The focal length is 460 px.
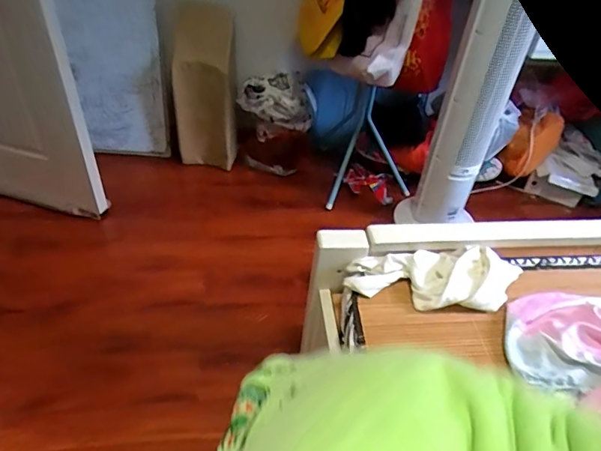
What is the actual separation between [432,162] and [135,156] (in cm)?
108.1

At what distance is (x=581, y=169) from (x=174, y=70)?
4.964ft

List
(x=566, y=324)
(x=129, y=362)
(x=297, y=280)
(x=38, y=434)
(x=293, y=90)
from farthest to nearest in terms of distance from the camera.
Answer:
(x=293, y=90)
(x=297, y=280)
(x=129, y=362)
(x=38, y=434)
(x=566, y=324)

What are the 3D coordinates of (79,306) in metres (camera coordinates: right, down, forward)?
(-0.598, 0.220, 1.232)

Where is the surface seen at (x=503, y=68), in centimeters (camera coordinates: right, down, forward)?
(51.3, -39.6, 115.0)

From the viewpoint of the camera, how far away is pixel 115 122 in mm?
1591

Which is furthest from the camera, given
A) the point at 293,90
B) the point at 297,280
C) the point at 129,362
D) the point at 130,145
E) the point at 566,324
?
the point at 130,145

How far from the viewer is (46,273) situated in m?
1.305

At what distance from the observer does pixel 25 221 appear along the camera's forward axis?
1431 mm

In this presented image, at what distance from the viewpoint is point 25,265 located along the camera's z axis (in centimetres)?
131.6

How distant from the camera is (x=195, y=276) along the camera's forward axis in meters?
1.306

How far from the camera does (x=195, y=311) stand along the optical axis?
124.1 centimetres

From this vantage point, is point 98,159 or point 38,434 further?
point 98,159

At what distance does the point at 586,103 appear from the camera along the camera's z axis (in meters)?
1.619

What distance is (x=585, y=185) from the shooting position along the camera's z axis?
5.323ft

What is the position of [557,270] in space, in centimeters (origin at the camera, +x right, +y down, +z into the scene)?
(51.4, 9.0, 91.0)

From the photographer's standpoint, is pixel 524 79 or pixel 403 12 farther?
pixel 524 79

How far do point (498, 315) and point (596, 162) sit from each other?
1.286 m

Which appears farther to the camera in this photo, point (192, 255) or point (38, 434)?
point (192, 255)

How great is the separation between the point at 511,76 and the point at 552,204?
72.6 cm

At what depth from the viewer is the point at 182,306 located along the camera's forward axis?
4.115 feet

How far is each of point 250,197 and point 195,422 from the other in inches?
31.14

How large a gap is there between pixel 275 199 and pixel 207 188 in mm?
240
